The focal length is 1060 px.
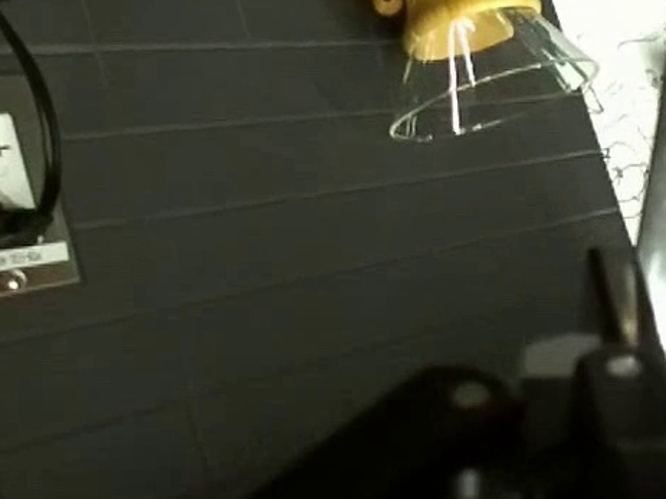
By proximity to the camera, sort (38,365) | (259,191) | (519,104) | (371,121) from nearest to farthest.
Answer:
(38,365), (259,191), (371,121), (519,104)

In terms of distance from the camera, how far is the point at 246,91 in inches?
24.79

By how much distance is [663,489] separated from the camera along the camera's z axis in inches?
3.66

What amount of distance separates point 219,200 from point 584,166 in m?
0.316

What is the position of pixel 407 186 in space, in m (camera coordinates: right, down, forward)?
(0.048, -0.041, 0.677)

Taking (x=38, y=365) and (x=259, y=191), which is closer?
(x=38, y=365)

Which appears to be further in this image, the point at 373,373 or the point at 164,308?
the point at 373,373

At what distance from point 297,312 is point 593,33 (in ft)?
1.991

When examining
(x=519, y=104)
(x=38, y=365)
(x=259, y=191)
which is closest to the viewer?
(x=38, y=365)

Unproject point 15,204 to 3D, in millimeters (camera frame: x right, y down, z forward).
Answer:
(-148, -22, 532)

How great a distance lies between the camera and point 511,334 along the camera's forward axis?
696 mm

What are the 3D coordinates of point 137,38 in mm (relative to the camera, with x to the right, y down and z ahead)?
(-105, -117, 600)

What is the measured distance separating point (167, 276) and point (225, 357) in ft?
0.170

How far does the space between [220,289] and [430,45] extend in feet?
0.675

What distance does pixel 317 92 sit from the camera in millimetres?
657

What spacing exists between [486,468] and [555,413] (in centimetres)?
1.4

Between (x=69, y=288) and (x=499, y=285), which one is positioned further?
(x=499, y=285)

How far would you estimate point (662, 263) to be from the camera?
0.549 feet

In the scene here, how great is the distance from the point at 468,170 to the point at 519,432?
60.3 centimetres

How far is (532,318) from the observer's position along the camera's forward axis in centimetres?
71.0

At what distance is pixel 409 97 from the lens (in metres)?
0.699

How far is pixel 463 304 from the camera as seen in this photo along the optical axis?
677 mm

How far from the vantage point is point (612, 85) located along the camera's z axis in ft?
3.523
